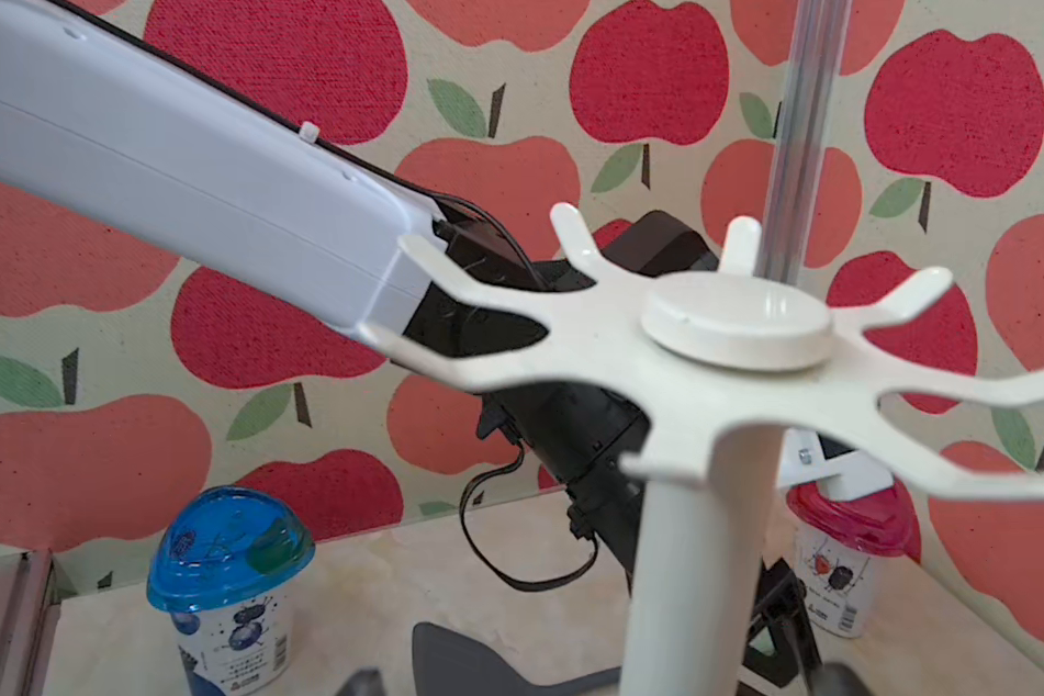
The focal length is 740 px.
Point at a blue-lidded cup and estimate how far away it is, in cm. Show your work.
Pixel: (232, 549)
Opposite edges: (148, 576), (286, 611)
Size in the image = √((286 - 148)² + (611 - 576)²) = 142 px
True size ≈ 8.8 cm
Depth = focal length × true size / size in the image = 740 × 8.8 / 142 = 45.9 cm
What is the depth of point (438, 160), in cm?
65.8
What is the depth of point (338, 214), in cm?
26.1
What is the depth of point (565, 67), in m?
0.683
